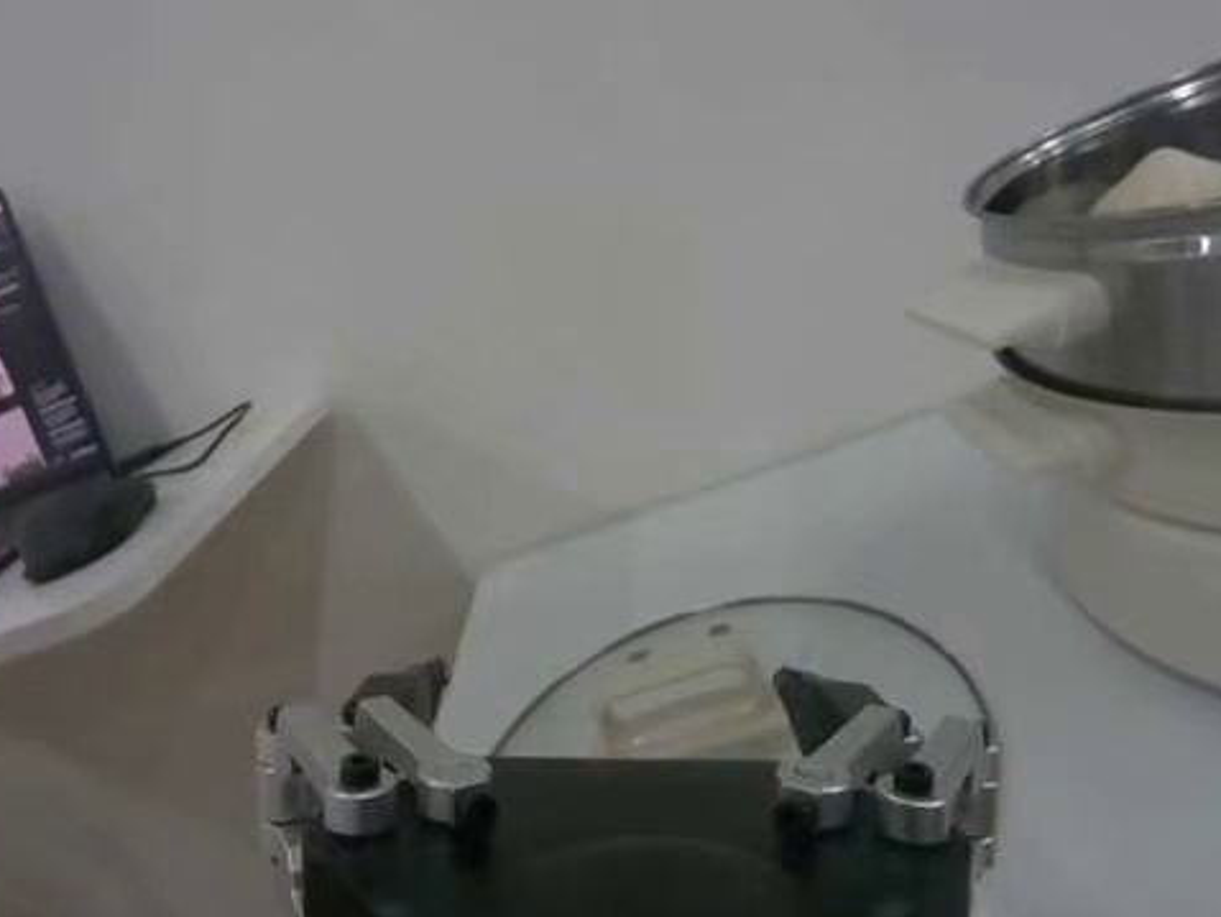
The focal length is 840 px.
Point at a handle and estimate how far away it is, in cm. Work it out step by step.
Position in the image: (1005, 305)
Edges: (913, 305), (1107, 305)
Size in pixels = 1107 − 913 = 194 px
Actual size ≈ 7.8 cm
Distance = focal length × actual size ÷ size in pixels = 840 × 7.8 ÷ 194 = 33.8 cm
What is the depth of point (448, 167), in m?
0.654
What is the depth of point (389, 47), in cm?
62.5
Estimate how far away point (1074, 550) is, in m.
0.417
